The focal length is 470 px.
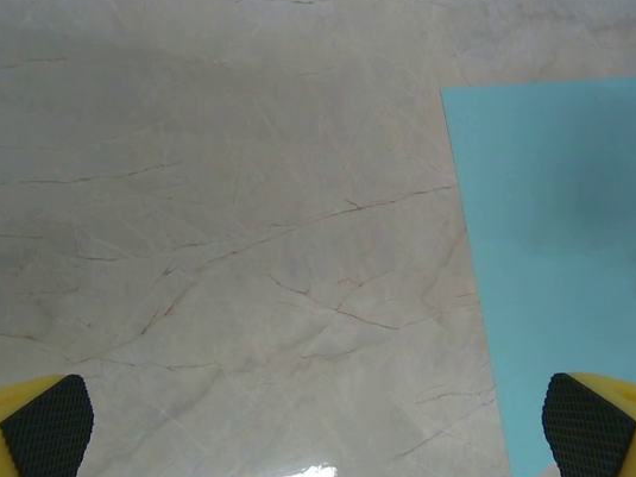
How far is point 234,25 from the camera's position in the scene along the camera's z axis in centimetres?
15.7

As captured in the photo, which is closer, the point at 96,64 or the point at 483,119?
the point at 96,64

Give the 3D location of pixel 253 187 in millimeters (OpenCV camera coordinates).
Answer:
(-22, -17, 158)

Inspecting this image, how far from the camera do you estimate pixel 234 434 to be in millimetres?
152

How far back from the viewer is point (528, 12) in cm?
24.3

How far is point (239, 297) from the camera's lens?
0.507 ft

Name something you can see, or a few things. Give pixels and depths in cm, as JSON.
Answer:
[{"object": "sheet", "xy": [562, 244], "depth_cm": 24.9}]

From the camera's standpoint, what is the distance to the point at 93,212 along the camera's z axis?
132 mm

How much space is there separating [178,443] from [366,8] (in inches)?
6.82

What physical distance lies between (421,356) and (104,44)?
0.161 m

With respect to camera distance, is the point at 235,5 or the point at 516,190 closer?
the point at 235,5

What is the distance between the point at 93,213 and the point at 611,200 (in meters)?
0.281

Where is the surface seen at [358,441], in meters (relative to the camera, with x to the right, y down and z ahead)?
(0.015, 0.076, 0.177)

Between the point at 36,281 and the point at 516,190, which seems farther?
the point at 516,190

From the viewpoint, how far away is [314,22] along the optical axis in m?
0.173

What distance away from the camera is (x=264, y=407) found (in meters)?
0.157

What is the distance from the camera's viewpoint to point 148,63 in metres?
0.141

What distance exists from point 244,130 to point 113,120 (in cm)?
4.2
